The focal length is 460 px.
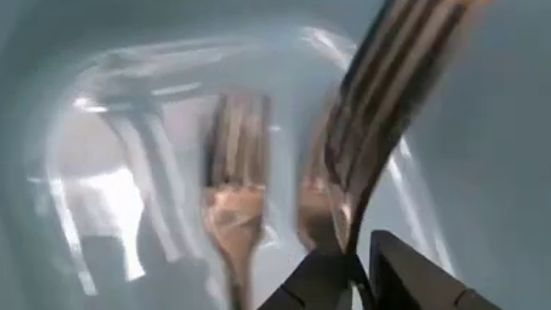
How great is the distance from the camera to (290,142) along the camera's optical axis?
0.193 m

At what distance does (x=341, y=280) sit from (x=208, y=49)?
12.9cm

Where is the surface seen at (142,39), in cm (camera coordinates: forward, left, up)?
(16.9, 4.6, 4.1)

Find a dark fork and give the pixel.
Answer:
(404,49)

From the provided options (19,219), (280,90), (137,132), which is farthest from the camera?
(280,90)

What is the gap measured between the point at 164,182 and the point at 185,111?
0.028 meters

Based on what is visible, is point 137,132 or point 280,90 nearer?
point 137,132

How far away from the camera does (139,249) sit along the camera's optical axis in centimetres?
16.3

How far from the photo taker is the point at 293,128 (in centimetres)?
19.5

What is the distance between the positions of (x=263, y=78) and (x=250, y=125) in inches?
0.84

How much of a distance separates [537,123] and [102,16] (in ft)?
0.497

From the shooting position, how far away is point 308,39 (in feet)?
0.667

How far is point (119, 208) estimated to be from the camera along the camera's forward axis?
16.4cm

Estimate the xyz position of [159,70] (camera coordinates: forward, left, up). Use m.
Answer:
(0.177, 0.042, 0.031)

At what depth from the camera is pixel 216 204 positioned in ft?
0.578

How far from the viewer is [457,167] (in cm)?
19.2

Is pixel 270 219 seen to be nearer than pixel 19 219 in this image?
No

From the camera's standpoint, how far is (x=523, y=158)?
0.551 ft
